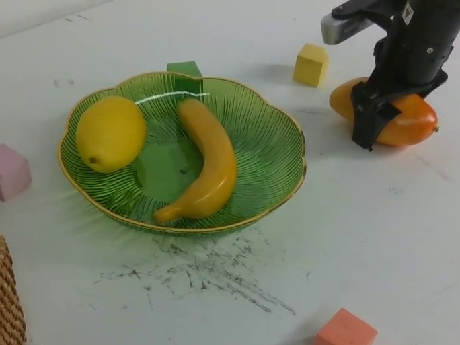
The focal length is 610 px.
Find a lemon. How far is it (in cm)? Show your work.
Pixel: (111, 125)
Endpoints: (78, 150), (143, 117)
Apparent span = √((143 − 78)² + (150 − 117)²) = 73 px
Real span ≈ 7.5 cm
Depth = focal length × real span / apparent span = 610 × 7.5 / 73 = 62.7 cm
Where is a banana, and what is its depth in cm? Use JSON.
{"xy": [204, 197], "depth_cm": 57.1}
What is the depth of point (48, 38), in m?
0.794
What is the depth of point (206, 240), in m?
0.572
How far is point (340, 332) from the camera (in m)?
0.470
